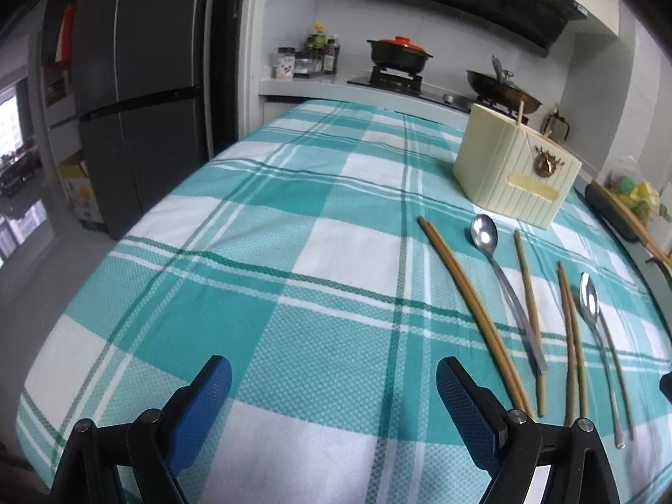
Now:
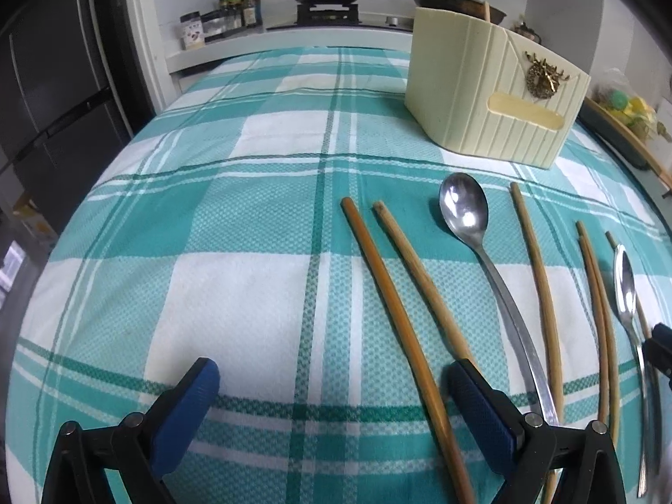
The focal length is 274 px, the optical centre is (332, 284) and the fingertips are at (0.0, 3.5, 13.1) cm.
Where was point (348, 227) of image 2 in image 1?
[421, 230]
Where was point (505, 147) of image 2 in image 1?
[514, 208]
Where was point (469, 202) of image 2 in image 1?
[487, 229]
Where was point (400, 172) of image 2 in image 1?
[448, 211]
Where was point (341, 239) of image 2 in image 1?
[417, 234]
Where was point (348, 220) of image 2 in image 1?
[421, 227]
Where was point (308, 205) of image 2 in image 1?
[397, 214]
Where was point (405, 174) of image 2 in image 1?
[451, 213]
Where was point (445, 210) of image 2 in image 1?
[473, 232]
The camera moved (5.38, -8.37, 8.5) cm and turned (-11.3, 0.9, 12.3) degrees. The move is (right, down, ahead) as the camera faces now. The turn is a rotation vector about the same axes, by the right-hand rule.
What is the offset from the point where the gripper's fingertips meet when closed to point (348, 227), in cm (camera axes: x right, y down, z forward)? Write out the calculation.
Match in image 1: (421, 230)
Lens distortion: too large to triangulate
Depth by eye ≈ 14.7 cm
Right of the camera = (x - centre x) × depth / focal length = (348 - 332) × 14.7 / 274 = 0.9 cm
Down from the camera = (y - centre y) × depth / focal length = (227 - 284) × 14.7 / 274 = -3.1 cm
From the fingertips = (right, down, depth) - fingertips = (0.9, -3.1, 14.7) - (0.0, 3.5, 13.1) = (0.9, -6.6, 1.6) cm
Would the fingertips close on that exact spot? no
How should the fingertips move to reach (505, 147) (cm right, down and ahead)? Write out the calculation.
Match in image 1: (514, 208)
Lens distortion: too large to triangulate
Depth by eye ≈ 18.3 cm
Right of the camera ≈ 15.3 cm
Down from the camera ≈ -12.1 cm
From the fingertips = (right, down, depth) - fingertips = (15.3, -12.1, 18.3) - (0.0, 3.5, 13.1) = (15.3, -15.6, 5.2) cm
Would the fingertips close on that exact spot? no
